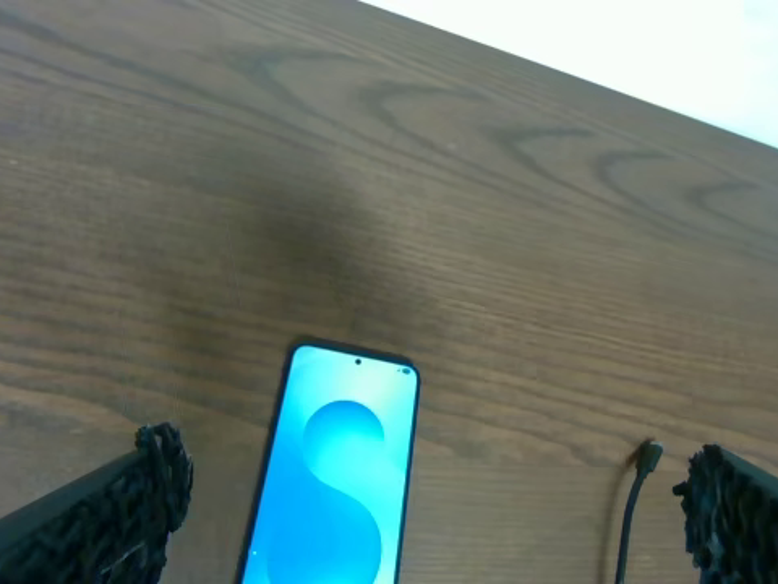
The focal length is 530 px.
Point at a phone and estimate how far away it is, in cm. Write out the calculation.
Position in the image: (329, 505)
Opposite edges: (267, 460), (407, 477)
Apparent size = √((407 - 267)² + (477 - 460)²) = 141 px
Physical size ≈ 7.3 cm
Depth = focal length × physical size / apparent size = 530 × 7.3 / 141 = 27.4 cm
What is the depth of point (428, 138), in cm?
39.1
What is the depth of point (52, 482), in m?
0.231
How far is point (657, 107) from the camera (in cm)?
52.3
